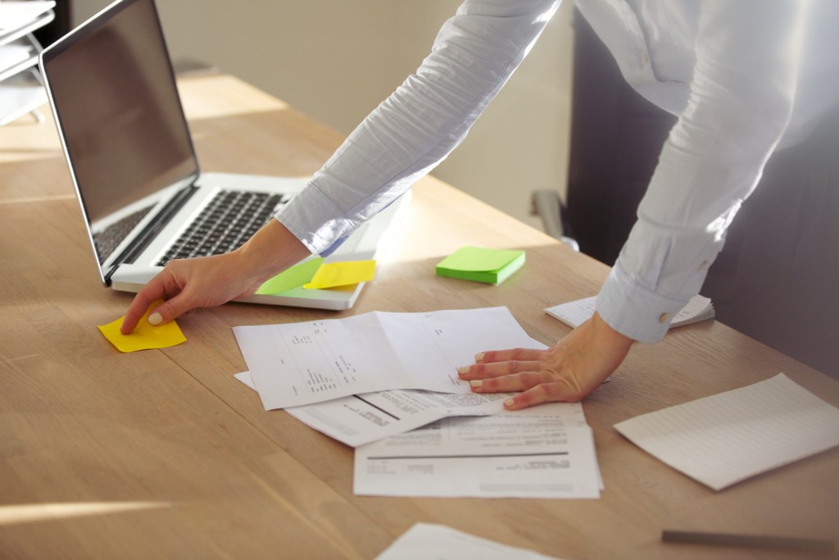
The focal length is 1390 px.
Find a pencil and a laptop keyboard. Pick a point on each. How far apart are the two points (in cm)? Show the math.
Pencil: at (748, 540), depth: about 103.2 cm
Laptop keyboard: at (224, 224), depth: about 150.1 cm
Offset across the image: about 52.0 cm
Depth offset = 150.1 - 103.2 = 46.9 cm
Straight-line distance = sqrt(offset across the image^2 + depth offset^2) = sqrt(52.0^2 + 46.9^2) = 70.0 cm
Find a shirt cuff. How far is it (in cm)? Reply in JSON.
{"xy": [635, 307], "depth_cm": 114.8}
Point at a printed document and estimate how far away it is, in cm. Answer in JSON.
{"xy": [388, 412], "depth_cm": 117.5}
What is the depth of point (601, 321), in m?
1.179
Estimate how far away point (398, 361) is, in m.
1.251
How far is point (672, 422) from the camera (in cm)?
116.0
